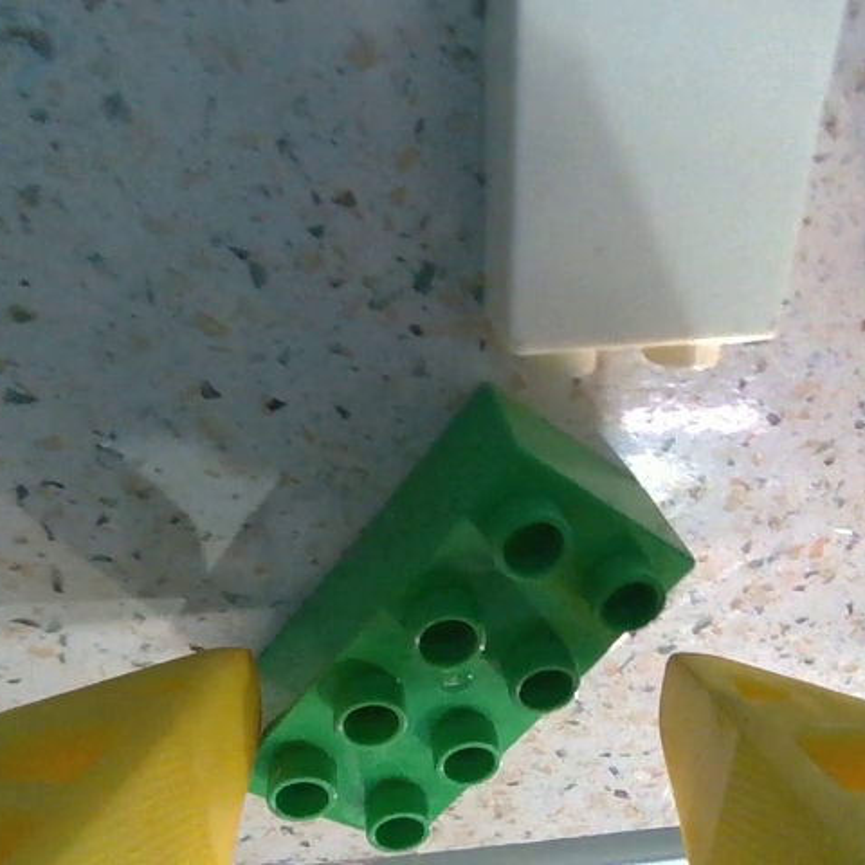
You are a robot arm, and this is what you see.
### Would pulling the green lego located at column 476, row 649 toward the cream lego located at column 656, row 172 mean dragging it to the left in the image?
no

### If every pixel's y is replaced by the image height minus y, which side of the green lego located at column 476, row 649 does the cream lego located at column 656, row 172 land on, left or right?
right

